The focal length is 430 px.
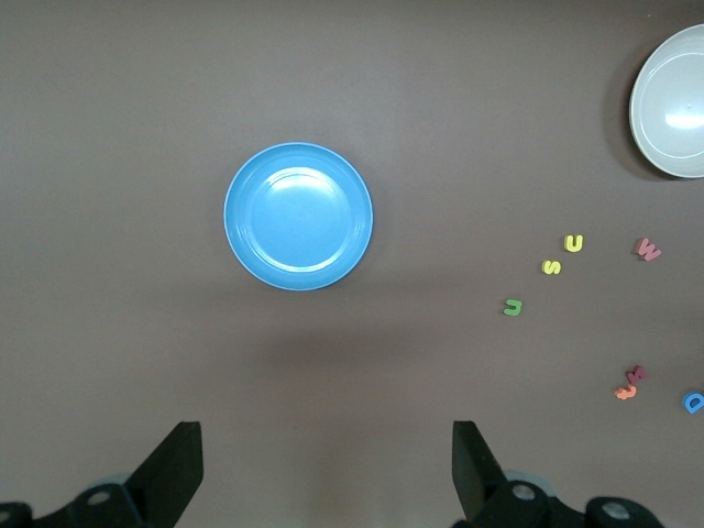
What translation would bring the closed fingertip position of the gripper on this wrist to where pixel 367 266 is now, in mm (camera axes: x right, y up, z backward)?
(28, 65, -447)

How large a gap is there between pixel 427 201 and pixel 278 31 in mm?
298

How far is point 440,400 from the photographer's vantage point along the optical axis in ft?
2.144

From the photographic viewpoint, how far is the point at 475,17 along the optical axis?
56.1cm

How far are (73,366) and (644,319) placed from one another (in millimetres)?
857

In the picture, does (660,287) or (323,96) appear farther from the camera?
(660,287)

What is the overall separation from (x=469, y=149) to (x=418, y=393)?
1.201 ft

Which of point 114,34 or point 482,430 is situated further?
point 482,430

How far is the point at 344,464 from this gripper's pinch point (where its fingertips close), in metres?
0.556

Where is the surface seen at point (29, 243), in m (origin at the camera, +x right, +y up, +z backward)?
(-0.450, 0.035, -0.582)

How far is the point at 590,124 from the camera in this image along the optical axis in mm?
593

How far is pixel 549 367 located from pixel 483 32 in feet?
1.620

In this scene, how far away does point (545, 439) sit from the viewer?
675mm

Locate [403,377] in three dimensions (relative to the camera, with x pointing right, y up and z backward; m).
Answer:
(0.072, -0.165, -0.644)

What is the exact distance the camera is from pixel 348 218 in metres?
0.590

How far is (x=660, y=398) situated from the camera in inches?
26.51

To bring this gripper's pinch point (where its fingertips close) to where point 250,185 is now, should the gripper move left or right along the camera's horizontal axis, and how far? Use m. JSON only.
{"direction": "left", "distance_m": 0.131}

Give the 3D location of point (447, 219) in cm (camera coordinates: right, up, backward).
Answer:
(13.0, 7.0, -60.5)

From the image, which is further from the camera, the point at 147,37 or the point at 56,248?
the point at 56,248

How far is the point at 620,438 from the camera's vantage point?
2.238 ft

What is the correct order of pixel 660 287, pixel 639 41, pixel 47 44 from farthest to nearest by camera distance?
1. pixel 660 287
2. pixel 639 41
3. pixel 47 44

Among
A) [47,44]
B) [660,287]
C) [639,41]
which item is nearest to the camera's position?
[47,44]

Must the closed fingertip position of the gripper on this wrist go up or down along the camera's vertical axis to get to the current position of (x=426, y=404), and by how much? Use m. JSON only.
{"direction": "down", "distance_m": 0.146}

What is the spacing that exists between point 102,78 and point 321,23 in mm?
294

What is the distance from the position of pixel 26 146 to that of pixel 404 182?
0.506 m

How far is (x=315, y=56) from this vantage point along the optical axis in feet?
1.835

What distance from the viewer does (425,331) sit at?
63.3 centimetres
